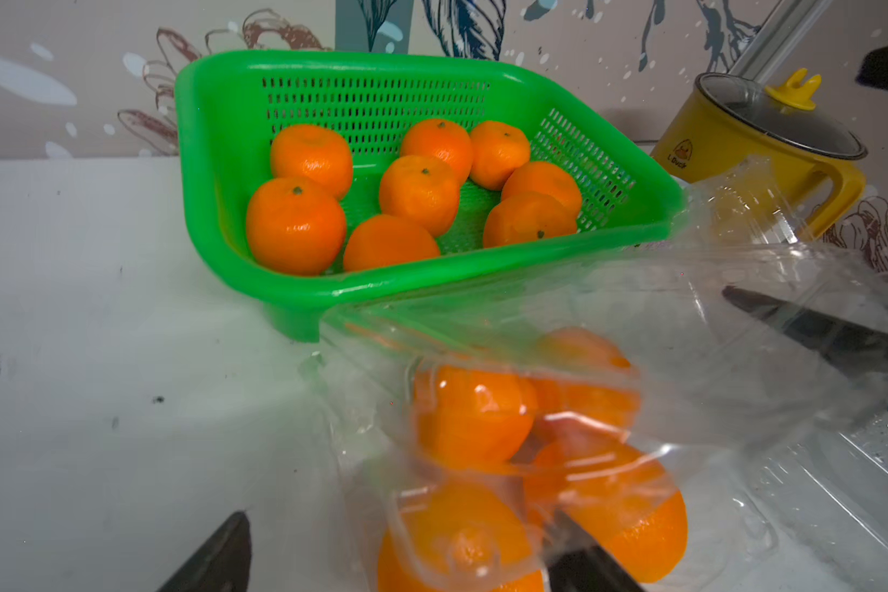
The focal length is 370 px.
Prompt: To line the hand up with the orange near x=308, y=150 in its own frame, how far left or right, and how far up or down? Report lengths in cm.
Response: left: 7 cm, up: 7 cm

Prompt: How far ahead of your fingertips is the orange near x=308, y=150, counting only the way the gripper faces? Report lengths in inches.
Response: roughly 11 in

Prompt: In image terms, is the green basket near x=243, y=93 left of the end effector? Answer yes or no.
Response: yes

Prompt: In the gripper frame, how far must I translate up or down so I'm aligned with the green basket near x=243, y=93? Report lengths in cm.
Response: up: 11 cm

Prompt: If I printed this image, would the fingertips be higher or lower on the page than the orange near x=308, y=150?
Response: lower

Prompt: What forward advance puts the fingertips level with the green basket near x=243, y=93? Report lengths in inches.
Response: roughly 12 in

